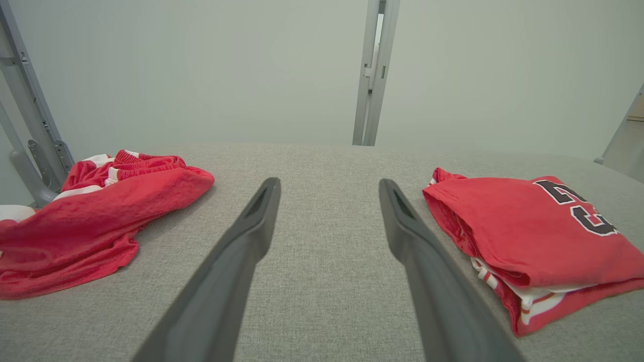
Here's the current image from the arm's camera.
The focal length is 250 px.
> The neatly folded red jersey @ (533, 232) is how far from the camera? Give it in centimetres.
25 cm
> The pale wall @ (201, 66) is how far from the camera? Give it in centimetres.
72 cm
> The grey fabric-covered table @ (322, 161) is how far from the camera? Give it in centimetres.
43 cm
